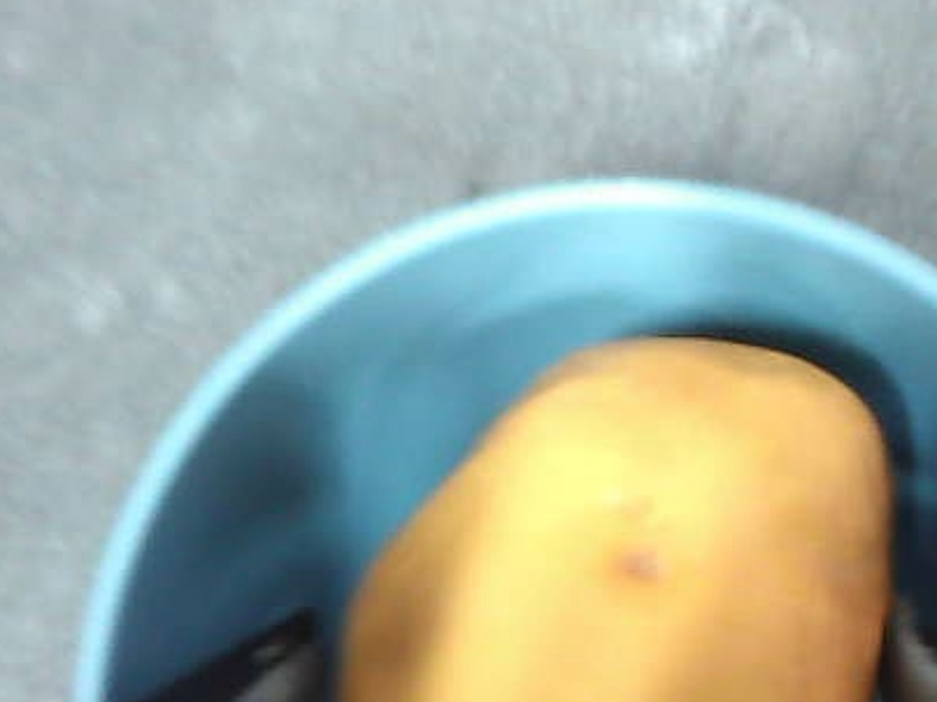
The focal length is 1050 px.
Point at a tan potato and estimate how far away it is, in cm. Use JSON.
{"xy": [631, 582], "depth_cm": 10.4}
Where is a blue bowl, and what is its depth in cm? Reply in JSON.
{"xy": [540, 277], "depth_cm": 13.7}
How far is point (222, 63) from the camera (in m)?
0.185
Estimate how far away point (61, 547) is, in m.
0.176
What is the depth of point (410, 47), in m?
0.185
